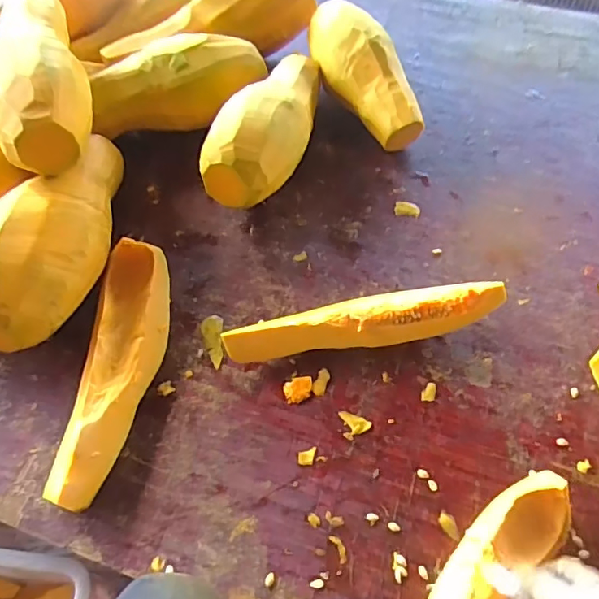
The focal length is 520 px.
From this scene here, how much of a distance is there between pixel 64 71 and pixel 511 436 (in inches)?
24.91

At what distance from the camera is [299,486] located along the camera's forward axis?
1.771 feet

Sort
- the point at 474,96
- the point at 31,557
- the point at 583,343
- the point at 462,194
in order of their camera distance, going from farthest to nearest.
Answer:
the point at 474,96, the point at 462,194, the point at 583,343, the point at 31,557

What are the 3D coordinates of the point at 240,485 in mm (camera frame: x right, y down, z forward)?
(-61, 195, 541)

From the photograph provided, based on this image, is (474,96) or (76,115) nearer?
(76,115)

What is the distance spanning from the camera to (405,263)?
2.220ft

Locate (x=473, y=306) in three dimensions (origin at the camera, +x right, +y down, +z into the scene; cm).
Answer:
(19.9, 0.8, 59.1)

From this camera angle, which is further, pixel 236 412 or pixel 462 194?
pixel 462 194

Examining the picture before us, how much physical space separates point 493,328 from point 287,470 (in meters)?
0.297

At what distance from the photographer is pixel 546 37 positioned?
904 mm

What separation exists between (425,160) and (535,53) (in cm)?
32.8

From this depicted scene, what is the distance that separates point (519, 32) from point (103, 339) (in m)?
0.868

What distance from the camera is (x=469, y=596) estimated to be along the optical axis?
1.432 feet

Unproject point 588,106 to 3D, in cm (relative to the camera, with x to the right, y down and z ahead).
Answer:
(45.1, -30.1, 81.0)

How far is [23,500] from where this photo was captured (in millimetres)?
530

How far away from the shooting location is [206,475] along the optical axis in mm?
546

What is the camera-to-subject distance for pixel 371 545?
0.508 metres

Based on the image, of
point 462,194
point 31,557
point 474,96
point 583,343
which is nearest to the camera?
point 31,557

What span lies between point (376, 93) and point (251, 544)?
1.967ft

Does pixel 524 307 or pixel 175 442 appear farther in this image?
pixel 524 307

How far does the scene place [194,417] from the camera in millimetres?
578

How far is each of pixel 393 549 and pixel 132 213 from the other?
522mm

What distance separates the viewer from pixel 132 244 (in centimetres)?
62.9
